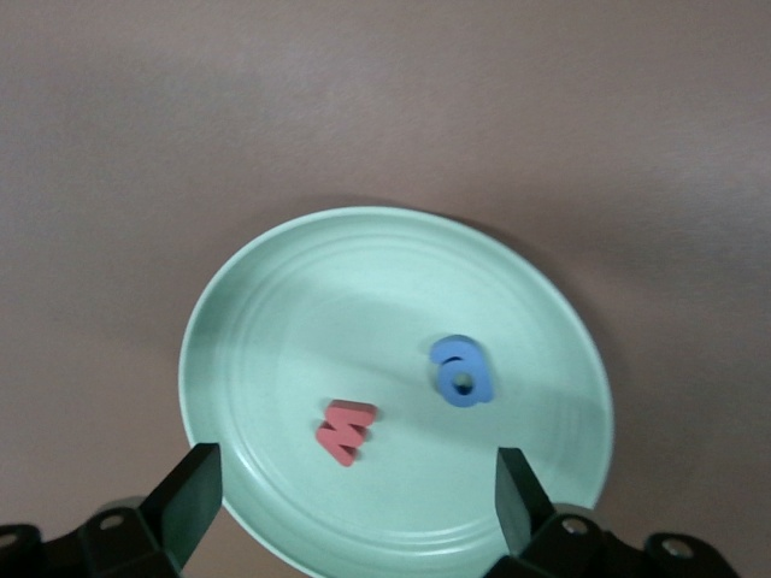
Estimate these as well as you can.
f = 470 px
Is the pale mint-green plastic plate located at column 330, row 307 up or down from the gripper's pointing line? It's up in the gripper's frame.
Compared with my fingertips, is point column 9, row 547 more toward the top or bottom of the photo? Point column 9, row 547 is nearer the bottom of the photo than the fingertips.
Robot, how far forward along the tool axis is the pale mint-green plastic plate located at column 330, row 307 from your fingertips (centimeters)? Looks like 6.7 cm.
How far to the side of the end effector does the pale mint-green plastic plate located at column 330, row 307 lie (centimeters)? 1.8 cm to the left.
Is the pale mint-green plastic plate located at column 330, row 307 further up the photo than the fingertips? Yes.
